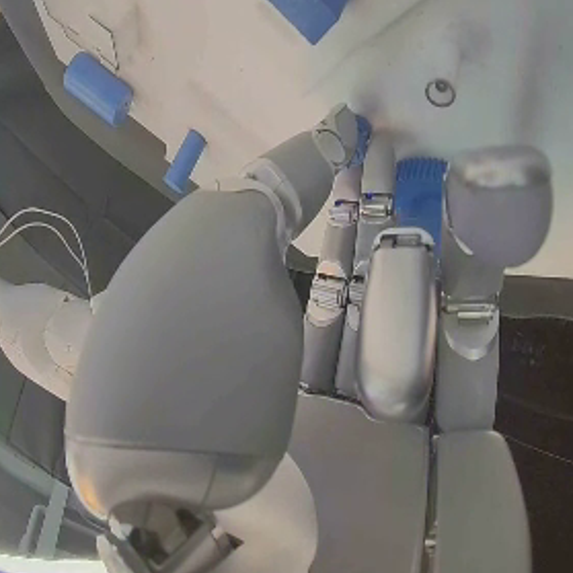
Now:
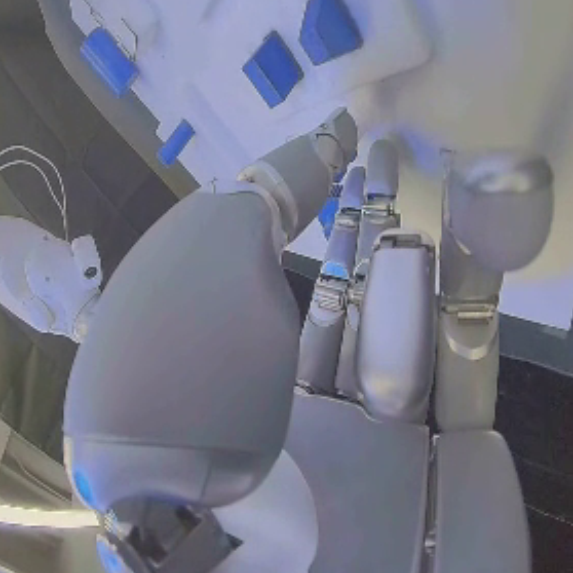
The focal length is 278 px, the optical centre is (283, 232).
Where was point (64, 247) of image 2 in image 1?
[84, 306]
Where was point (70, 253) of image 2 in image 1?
[92, 313]
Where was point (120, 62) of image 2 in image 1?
[109, 85]
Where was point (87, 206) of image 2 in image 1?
[116, 255]
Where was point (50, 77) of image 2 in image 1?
[60, 135]
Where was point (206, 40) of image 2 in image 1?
[198, 1]
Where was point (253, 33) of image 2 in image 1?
out of view
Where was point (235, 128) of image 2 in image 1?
[256, 120]
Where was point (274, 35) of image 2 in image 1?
out of view
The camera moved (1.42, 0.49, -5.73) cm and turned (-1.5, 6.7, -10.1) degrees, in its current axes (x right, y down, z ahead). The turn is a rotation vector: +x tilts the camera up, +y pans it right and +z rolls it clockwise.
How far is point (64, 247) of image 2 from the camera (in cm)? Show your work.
In image 1: (84, 306)
Lens distortion: too large to triangulate
Depth by eye ≈ 33.6 cm
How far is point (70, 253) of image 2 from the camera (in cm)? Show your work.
In image 1: (92, 313)
Lens distortion: too large to triangulate
Depth by eye ≈ 33.8 cm
